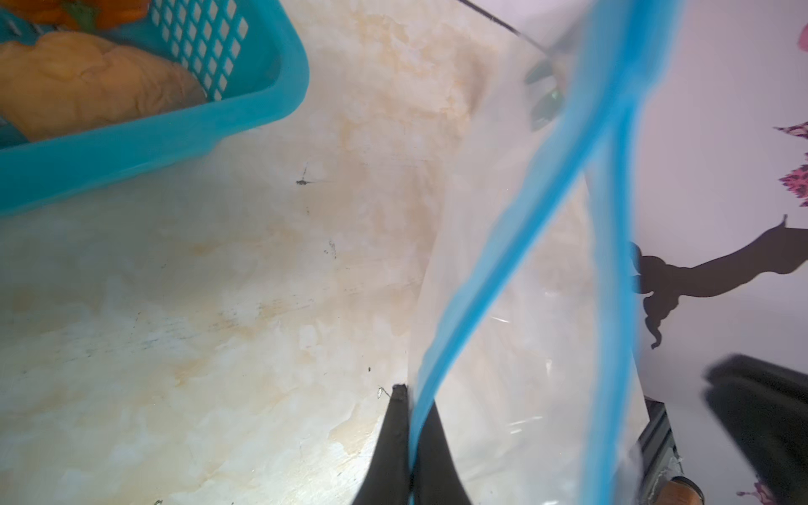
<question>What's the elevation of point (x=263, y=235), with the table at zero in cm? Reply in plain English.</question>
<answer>It's 0.0 centimeters up.</answer>
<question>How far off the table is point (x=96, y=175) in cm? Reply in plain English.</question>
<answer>It's 10.3 centimeters up.</answer>
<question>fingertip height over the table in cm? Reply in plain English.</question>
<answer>The drop is 14.5 centimeters.</answer>
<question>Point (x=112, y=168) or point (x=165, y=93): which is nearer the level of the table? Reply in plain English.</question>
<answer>It's point (x=165, y=93).</answer>
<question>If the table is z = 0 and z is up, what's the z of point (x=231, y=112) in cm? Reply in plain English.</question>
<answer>Its height is 10.4 centimeters.</answer>
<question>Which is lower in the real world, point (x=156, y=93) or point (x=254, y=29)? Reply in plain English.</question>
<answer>It's point (x=156, y=93).</answer>
